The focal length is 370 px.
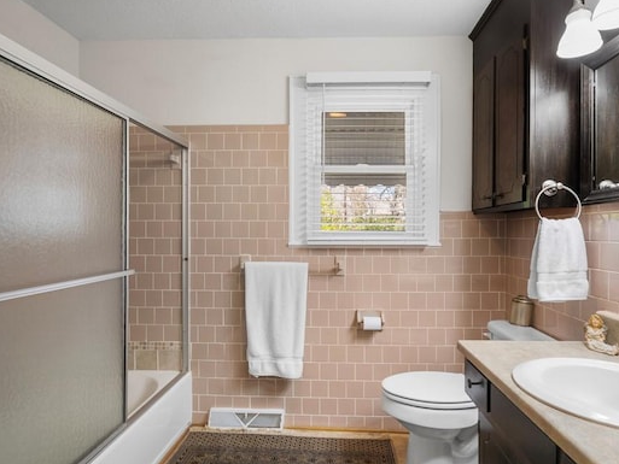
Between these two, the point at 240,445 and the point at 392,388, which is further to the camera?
the point at 240,445

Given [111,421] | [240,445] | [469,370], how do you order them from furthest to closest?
[240,445]
[111,421]
[469,370]

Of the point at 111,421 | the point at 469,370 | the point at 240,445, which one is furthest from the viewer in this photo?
the point at 240,445

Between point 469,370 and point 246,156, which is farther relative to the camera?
point 246,156

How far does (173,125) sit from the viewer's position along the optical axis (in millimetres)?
2356

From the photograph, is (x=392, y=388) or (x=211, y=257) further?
(x=211, y=257)

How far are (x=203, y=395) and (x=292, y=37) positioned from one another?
223 cm

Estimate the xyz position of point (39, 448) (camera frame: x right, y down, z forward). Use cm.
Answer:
(-89, 72, 129)

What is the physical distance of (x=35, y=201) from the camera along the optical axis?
127cm

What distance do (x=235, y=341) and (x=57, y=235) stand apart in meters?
1.23

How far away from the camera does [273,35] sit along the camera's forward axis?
225 cm

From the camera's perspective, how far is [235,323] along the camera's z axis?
2.30 m

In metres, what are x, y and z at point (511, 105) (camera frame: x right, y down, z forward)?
(0.91, -0.57, 1.64)

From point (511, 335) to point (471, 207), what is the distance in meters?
0.78

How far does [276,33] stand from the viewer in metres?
2.23

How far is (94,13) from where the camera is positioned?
84.3 inches

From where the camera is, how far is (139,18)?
2.16 metres

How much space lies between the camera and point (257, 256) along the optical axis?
2.29 metres

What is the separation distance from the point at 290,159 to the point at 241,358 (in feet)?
4.07

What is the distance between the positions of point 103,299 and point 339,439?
147 cm

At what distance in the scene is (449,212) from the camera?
7.16ft

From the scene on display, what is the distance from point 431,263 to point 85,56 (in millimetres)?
2474

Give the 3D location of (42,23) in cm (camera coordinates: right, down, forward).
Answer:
(-144, -113, 218)
